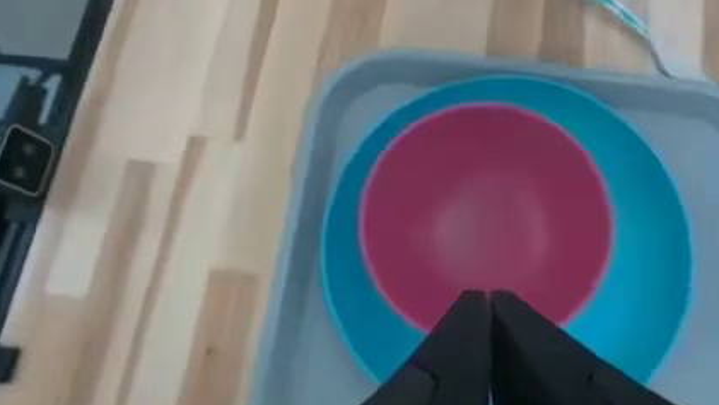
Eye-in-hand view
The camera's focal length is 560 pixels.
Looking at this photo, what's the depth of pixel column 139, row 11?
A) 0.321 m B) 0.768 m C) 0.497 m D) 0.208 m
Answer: C)
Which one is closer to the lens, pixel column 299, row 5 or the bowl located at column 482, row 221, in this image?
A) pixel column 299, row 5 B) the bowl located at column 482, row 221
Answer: B)
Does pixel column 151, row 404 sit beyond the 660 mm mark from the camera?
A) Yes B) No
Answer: B)
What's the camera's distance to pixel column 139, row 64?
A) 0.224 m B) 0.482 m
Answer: B)
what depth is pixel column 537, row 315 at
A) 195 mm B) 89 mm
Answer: B)
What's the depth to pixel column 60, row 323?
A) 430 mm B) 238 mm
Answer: A)
